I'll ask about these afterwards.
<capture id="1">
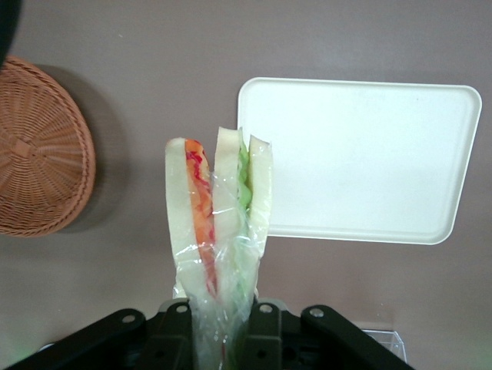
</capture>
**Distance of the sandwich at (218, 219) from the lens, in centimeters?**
15.6 cm

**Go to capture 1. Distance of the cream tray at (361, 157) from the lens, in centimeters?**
49.8 cm

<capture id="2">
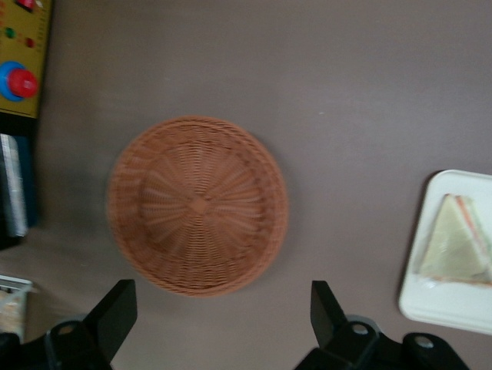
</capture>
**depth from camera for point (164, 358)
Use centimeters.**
57.2 cm

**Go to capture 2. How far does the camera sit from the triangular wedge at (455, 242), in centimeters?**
50.1 cm

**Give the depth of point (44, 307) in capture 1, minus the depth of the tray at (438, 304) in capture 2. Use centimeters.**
9.4 cm

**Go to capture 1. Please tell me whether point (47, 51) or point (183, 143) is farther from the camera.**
point (47, 51)

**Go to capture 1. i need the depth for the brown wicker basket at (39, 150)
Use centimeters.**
51.1 cm

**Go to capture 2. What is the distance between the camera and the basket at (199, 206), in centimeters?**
51.6 cm

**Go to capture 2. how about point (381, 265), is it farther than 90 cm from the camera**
no

